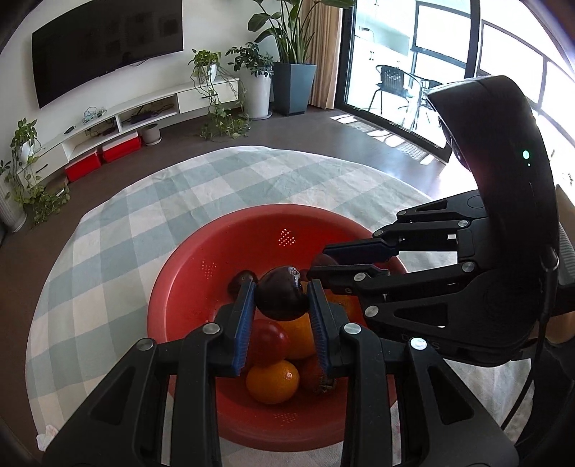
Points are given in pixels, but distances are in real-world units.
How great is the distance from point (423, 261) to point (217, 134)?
1756 mm

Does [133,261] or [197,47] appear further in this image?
[197,47]

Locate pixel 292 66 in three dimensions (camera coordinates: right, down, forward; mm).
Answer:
(104, -1451, 1577)

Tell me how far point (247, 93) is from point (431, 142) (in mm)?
1781

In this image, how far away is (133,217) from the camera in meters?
0.27

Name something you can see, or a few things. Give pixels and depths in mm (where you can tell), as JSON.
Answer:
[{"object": "red tomato", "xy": [267, 342], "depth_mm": 126}, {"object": "dark plum", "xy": [282, 298], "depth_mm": 108}, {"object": "wall-mounted television", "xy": [104, 47]}, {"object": "red bowl", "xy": [187, 272], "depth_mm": 165}]

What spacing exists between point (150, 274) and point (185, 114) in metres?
2.07

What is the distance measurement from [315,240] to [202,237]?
0.337 ft

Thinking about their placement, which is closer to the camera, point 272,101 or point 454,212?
point 454,212

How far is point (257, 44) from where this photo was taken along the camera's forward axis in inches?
63.28

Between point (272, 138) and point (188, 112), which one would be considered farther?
point (188, 112)

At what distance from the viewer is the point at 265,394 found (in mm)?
115

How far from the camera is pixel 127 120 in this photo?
1.35 metres

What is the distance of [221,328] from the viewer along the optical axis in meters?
0.08

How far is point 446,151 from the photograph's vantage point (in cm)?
154.1

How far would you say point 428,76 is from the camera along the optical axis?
57.60 inches

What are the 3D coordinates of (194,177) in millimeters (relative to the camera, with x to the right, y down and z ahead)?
(-142, -88, 341)

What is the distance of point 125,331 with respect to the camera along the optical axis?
0.529 feet
